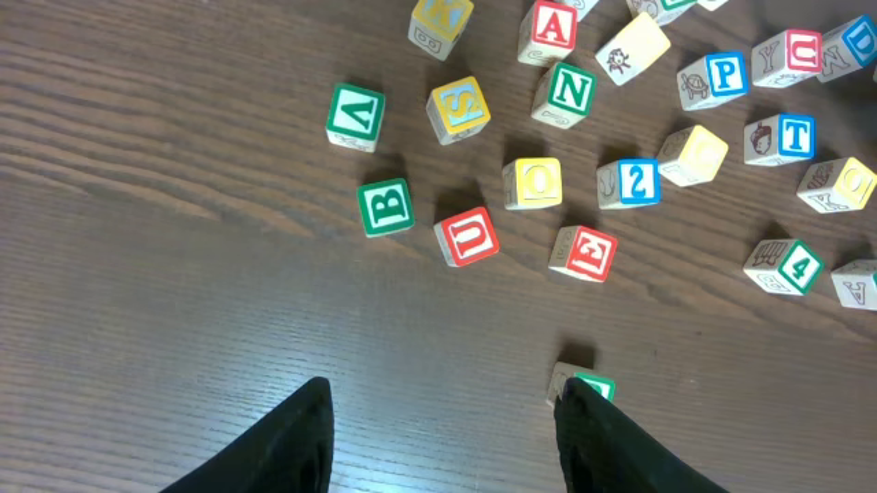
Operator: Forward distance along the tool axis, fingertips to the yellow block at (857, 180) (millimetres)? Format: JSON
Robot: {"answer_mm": 241}
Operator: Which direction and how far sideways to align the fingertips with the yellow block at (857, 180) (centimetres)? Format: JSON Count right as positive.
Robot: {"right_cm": 30.4}
